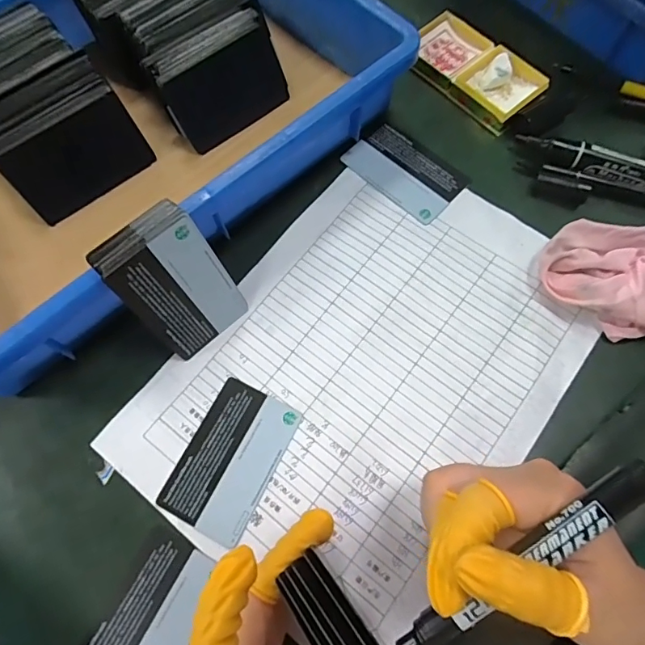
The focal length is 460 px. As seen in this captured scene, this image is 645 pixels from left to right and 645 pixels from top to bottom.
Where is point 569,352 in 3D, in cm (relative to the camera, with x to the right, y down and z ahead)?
(15.9, 1.9, 29.6)

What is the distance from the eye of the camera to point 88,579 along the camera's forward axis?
25.4 cm

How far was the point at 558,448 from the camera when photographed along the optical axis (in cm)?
27.7

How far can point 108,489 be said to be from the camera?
10.65 inches

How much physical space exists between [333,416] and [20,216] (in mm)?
262

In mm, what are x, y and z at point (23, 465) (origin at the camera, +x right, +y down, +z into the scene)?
(-178, 85, 275)

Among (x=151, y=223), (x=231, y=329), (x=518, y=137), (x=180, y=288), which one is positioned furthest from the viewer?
(x=518, y=137)

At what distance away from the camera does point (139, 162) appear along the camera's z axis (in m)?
0.338

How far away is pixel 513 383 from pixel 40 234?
33.4cm

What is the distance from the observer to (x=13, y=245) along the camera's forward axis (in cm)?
31.8

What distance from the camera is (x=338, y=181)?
1.119 feet

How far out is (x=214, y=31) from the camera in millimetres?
326

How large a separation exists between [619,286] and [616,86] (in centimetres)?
18.3

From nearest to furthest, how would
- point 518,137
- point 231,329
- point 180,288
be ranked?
1. point 180,288
2. point 231,329
3. point 518,137

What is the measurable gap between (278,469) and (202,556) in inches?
2.44

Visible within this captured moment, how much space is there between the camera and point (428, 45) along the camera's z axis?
0.379 meters

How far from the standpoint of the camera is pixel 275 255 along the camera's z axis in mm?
322

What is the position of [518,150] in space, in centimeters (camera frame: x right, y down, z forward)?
(14.7, -12.9, 34.5)

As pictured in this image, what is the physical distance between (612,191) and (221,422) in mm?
314

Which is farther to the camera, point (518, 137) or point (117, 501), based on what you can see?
point (518, 137)

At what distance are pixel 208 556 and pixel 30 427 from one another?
0.443 ft

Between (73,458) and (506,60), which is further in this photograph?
(506,60)
